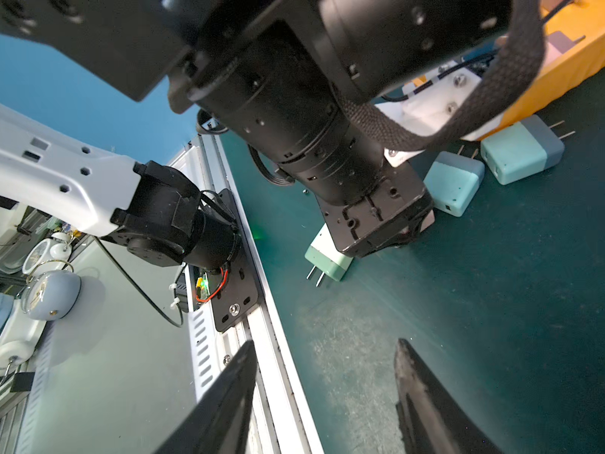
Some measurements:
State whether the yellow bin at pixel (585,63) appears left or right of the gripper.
right

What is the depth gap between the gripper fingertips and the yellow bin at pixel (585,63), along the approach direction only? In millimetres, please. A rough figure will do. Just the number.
170

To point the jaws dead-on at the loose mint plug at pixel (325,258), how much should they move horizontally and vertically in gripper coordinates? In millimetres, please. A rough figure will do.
right by 1, down by 63

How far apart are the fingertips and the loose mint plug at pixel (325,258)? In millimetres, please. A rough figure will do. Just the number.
165

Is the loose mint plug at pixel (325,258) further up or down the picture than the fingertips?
up

